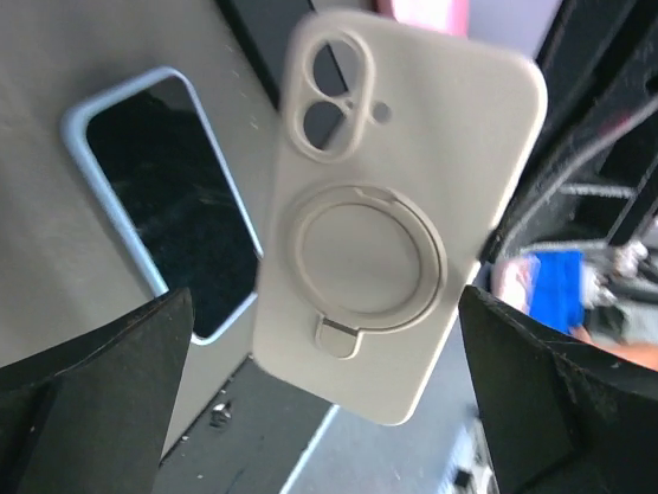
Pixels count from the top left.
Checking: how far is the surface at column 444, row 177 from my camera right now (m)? 0.139 m
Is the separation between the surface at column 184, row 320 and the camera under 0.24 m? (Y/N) Y
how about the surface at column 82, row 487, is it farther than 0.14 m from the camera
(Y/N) N
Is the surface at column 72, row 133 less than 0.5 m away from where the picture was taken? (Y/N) Y
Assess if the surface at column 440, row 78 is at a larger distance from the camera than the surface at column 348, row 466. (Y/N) N
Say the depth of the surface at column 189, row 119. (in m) 0.255 m
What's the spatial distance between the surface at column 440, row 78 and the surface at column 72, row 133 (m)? 0.165 m
